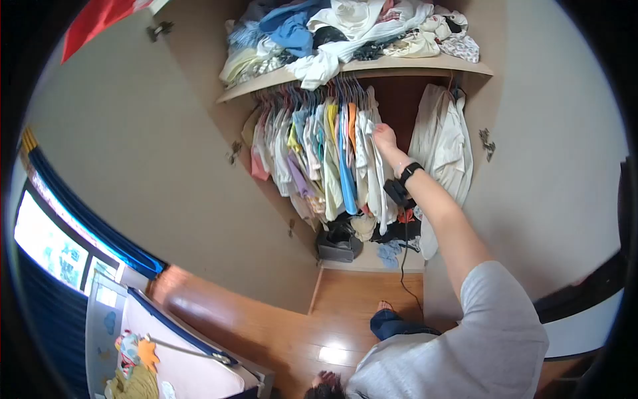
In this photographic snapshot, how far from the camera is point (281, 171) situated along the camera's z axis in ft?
2.312

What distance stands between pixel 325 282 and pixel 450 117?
1340mm

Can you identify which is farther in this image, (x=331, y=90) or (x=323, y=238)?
(x=323, y=238)

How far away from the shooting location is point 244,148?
65.5 cm

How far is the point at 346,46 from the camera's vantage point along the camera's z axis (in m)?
0.370

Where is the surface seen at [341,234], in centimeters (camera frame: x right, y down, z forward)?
(13.2, 18.6, 144.4)

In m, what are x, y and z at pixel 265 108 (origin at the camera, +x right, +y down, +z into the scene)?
(-0.215, -0.376, 0.681)

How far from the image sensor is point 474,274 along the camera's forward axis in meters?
0.194

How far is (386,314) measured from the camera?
1121 mm

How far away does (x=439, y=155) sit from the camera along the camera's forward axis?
0.616 meters

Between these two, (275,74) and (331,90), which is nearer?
(275,74)

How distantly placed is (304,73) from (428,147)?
0.674m

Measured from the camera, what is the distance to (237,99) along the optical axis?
580mm

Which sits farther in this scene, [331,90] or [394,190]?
[331,90]

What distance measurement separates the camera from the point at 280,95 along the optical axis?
2.173 feet

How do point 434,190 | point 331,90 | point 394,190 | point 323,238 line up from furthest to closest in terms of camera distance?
1. point 323,238
2. point 331,90
3. point 394,190
4. point 434,190

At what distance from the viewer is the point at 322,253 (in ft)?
4.682

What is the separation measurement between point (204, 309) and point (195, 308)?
131 millimetres

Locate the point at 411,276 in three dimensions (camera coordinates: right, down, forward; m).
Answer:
(0.611, 0.472, 1.268)

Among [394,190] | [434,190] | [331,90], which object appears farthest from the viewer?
[331,90]

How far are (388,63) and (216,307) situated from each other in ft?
7.163

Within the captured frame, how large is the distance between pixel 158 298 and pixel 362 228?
250.4 cm

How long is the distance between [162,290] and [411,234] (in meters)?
2.796
